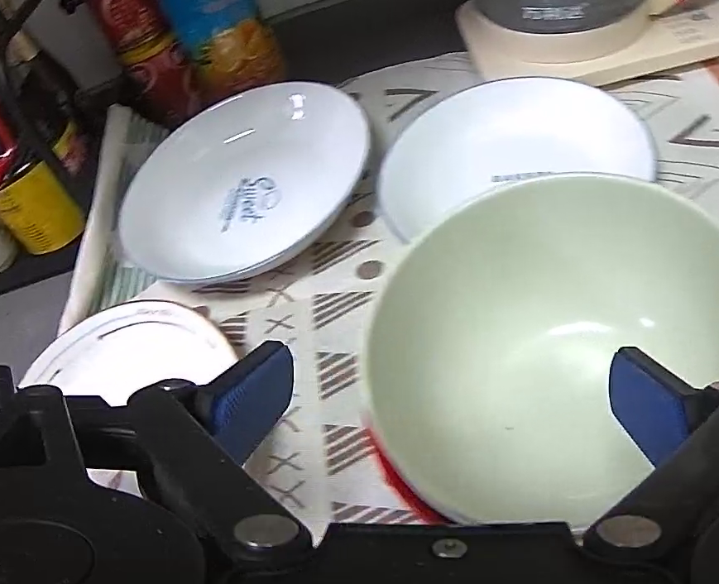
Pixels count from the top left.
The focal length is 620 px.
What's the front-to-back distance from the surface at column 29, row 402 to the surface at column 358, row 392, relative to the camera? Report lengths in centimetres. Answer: 24.4 centimeters
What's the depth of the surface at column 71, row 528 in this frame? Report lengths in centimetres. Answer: 5.8 centimeters
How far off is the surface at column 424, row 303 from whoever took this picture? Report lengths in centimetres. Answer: 25.1 centimeters
